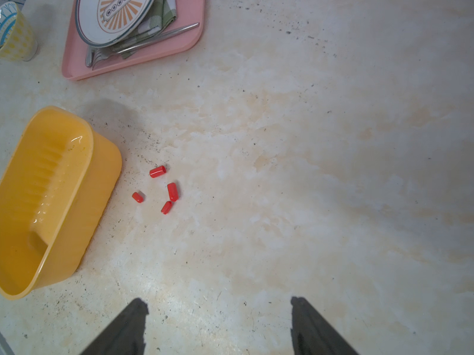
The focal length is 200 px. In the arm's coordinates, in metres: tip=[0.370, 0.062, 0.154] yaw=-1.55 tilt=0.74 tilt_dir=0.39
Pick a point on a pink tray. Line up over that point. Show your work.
Pink tray: at (187, 16)
Spot straight below the gripper: (261, 260)
Error right in the image ≈ -0.105 m
Error up in the image ≈ 0.350 m
Image right, in the arm's axes = (cos(yaw), sin(yaw)) = (cos(-1.55), sin(-1.55)) = (0.021, -1.000)
Image up, in the arm's axes = (-sin(yaw), cos(yaw)) = (1.000, 0.021)
Move = error right * image right + error up * image up = -0.105 * (0.021, -1.000) + 0.350 * (1.000, 0.021) = (0.348, 0.112) m
Target = tip + move = (0.370, 0.062) + (0.348, 0.112) = (0.718, 0.174) m
Length of the move = sqrt(0.348^2 + 0.112^2) = 0.366 m
Lined up before the move (within 0.02 m)? 0.366 >= 0.02, so no
